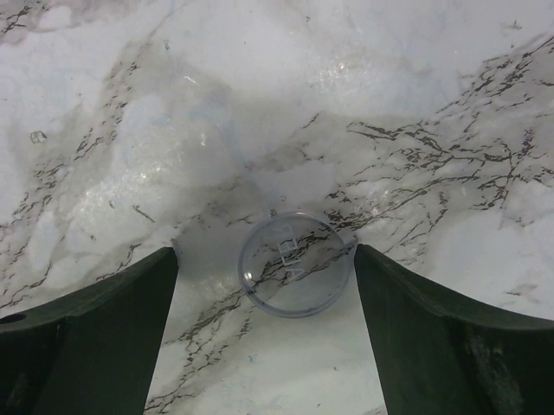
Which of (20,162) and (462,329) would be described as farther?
(20,162)

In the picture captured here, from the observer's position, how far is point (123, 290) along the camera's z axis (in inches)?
3.92

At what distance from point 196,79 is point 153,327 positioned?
9.6cm

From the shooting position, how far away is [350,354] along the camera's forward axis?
16.9 centimetres

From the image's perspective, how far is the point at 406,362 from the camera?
0.303ft

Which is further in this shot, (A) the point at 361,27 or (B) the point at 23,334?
(A) the point at 361,27

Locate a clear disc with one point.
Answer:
(294, 263)

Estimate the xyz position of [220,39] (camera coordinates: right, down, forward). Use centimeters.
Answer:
(-2.3, -6.6, 13.1)

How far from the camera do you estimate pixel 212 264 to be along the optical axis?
0.15 meters

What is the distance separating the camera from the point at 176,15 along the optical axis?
0.13m

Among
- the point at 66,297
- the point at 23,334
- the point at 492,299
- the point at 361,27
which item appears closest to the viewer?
the point at 23,334

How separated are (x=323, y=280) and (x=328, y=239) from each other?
2.0 cm

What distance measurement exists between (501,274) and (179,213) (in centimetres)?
15.2

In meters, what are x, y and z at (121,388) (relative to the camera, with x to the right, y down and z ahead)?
(-0.046, 0.052, 0.098)

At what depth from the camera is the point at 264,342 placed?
0.546 feet

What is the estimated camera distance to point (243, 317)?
16.3cm

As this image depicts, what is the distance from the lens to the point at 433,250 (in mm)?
155

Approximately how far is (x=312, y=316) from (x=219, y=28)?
0.432 ft
